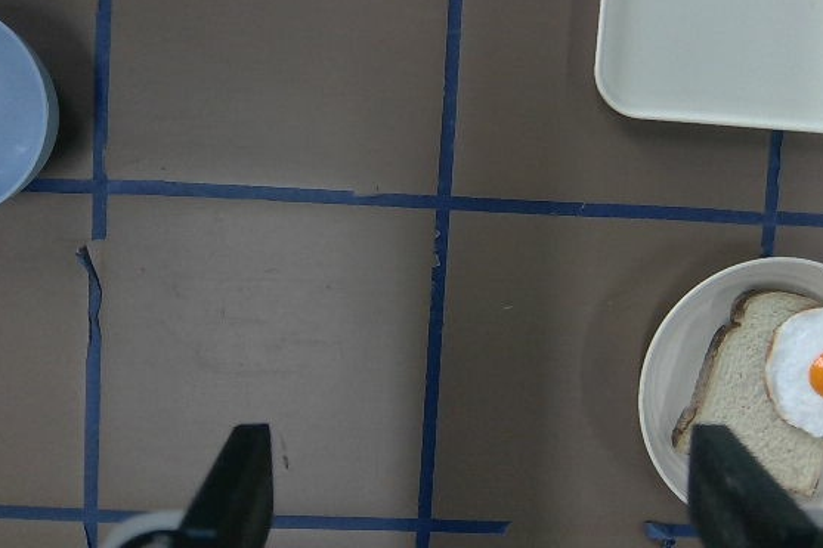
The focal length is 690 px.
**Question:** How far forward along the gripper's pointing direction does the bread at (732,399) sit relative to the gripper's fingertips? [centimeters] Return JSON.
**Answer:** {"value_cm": 31.8}

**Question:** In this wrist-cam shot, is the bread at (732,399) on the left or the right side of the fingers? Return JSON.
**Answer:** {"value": "right"}

